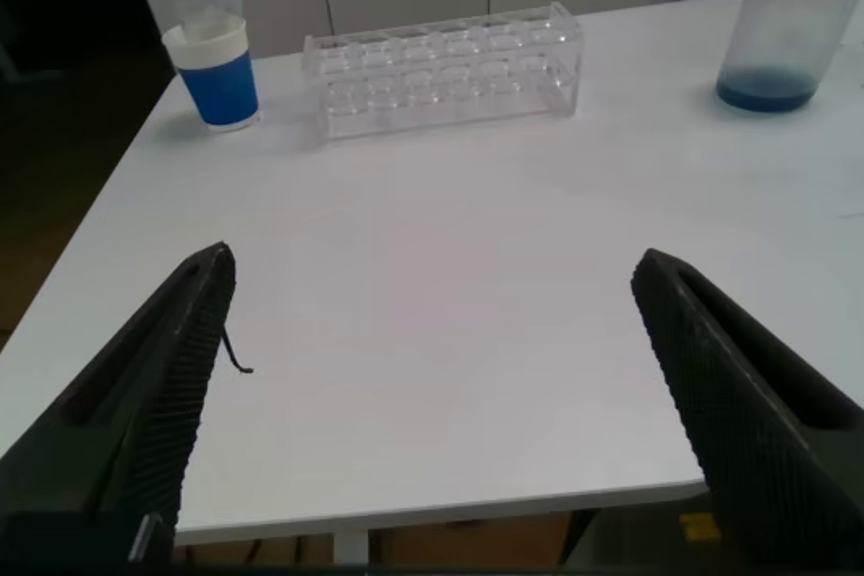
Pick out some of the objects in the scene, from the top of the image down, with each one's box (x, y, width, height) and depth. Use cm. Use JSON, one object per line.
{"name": "clear plastic tube rack", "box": [303, 3, 281, 138], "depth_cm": 45.2}
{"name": "blue and white cup", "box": [162, 15, 97, 116], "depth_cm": 47.1}

